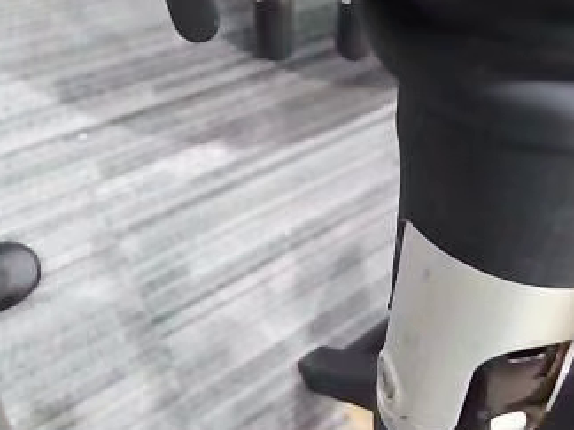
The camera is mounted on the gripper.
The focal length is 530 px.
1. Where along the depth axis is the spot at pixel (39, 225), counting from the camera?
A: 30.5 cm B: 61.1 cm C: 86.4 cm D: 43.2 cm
B
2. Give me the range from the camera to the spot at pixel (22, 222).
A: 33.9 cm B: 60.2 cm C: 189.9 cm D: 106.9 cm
B
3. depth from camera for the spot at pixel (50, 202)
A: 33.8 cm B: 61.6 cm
B
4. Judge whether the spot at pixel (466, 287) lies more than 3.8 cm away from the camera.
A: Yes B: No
A
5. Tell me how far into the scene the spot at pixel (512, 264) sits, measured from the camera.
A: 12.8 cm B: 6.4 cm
B
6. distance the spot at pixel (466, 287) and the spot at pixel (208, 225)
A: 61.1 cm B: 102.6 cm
A
